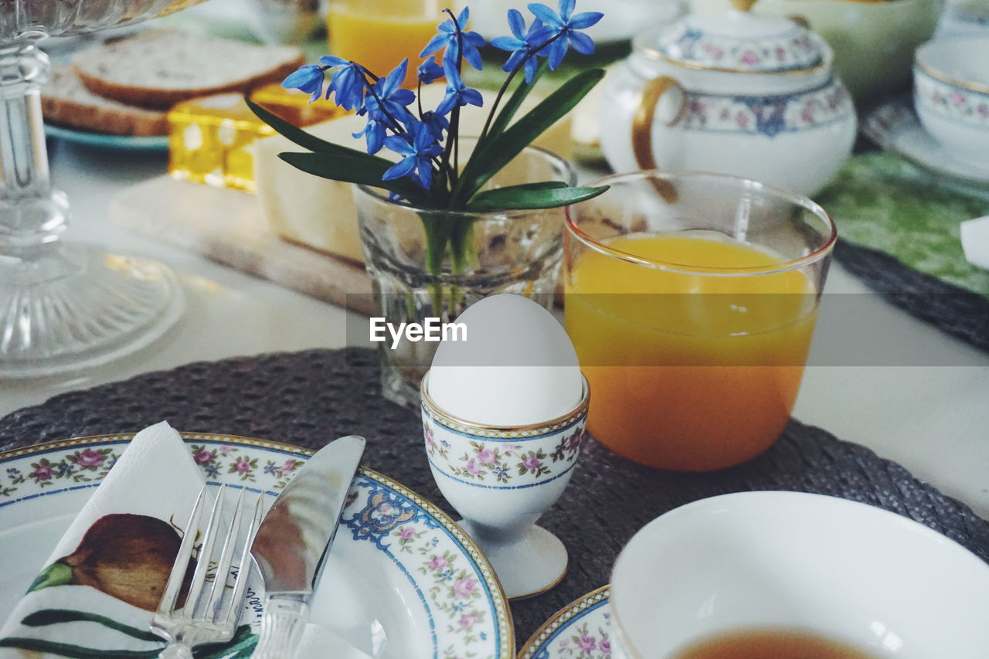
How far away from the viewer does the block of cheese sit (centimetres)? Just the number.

58.0

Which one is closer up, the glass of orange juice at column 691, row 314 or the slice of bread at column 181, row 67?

glass of orange juice

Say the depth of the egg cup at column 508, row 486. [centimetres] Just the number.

42.1

